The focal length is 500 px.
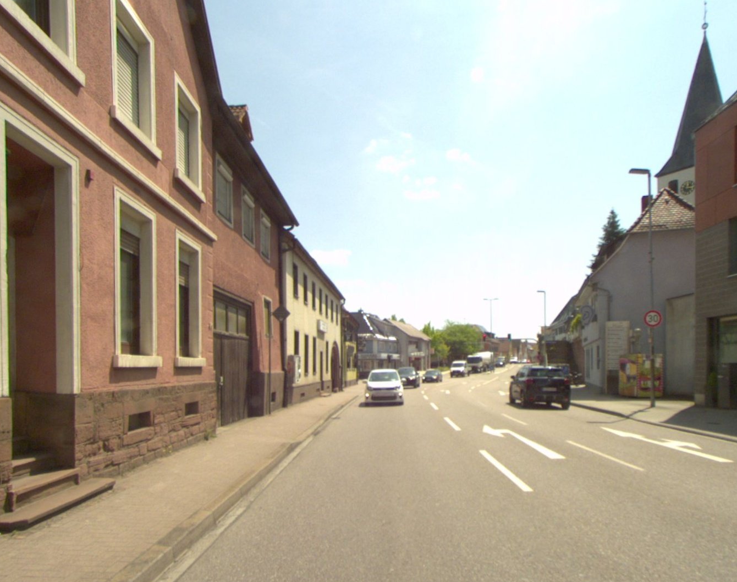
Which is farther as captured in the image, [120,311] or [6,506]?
[120,311]

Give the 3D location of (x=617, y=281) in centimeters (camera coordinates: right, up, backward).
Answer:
(1212, 31, -2466)

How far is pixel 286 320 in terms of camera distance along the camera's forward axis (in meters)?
14.9

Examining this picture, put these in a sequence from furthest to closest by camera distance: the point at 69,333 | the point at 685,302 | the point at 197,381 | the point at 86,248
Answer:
the point at 685,302, the point at 197,381, the point at 86,248, the point at 69,333

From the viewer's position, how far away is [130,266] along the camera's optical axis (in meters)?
7.51

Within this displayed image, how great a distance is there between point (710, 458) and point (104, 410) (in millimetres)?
9509

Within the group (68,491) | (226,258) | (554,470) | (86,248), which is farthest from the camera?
(226,258)

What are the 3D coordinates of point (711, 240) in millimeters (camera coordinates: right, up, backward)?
(11375, 1565, -17053)

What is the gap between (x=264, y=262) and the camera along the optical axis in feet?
52.4

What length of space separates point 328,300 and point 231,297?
16.1 metres

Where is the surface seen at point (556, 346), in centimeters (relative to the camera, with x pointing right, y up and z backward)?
(1986, -608, -5254)

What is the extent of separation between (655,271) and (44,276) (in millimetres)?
25245

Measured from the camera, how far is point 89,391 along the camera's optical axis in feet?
18.9

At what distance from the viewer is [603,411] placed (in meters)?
16.6

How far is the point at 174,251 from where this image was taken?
8670mm

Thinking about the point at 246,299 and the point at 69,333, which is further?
the point at 246,299

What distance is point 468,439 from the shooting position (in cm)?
1044

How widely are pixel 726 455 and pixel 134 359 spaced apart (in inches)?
397

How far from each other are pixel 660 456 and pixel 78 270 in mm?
9290

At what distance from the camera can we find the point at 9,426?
4702 mm

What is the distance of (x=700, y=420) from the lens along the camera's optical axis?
522 inches

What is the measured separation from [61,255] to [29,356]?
3.76 feet
